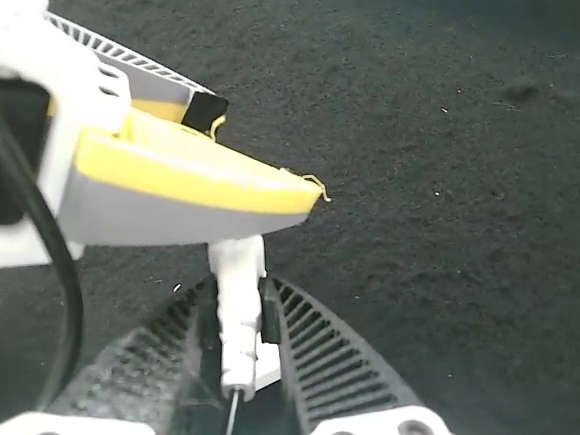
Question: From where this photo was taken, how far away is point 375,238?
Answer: 227 millimeters.

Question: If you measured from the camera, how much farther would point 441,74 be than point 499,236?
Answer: 62 millimeters.

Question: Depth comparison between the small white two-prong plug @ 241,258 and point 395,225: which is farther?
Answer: Point 395,225.

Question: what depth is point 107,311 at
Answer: 204 millimeters.

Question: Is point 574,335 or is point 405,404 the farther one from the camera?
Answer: Point 574,335.

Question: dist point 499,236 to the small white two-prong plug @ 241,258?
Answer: 160 millimeters.

